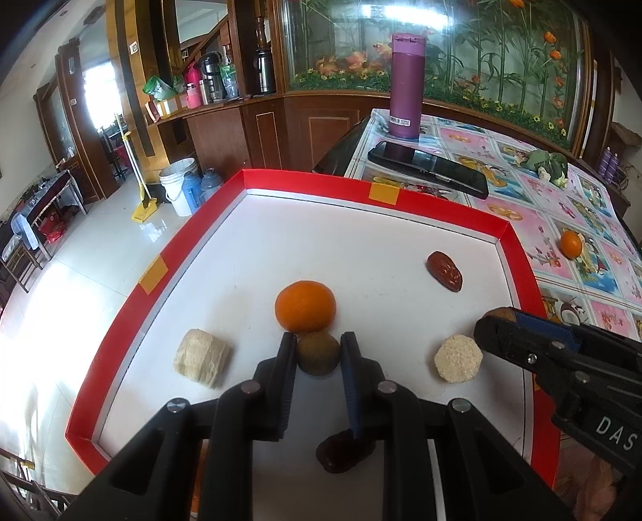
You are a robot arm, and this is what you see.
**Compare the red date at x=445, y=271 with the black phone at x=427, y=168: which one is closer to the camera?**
The red date

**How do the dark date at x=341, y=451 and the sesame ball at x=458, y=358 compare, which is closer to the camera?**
The dark date

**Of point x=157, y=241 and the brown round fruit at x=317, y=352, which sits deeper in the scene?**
Point x=157, y=241

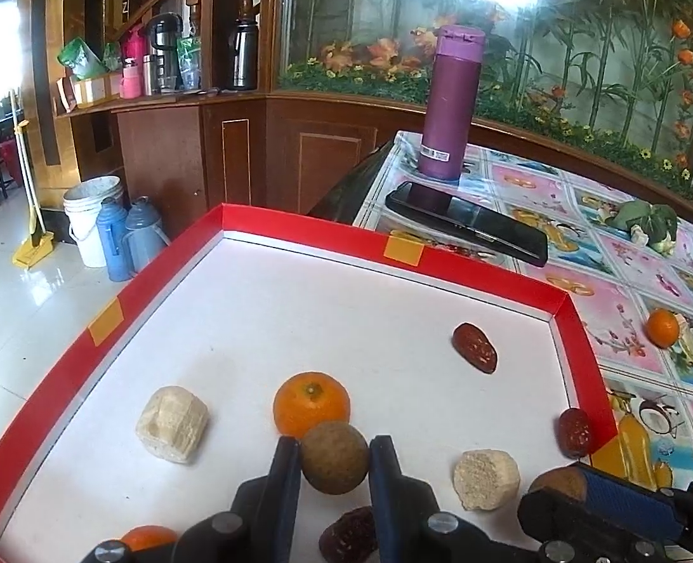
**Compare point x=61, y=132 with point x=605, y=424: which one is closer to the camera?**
Point x=605, y=424

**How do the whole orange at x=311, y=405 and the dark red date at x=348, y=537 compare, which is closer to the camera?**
The dark red date

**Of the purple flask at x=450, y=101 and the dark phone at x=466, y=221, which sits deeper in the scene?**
The purple flask

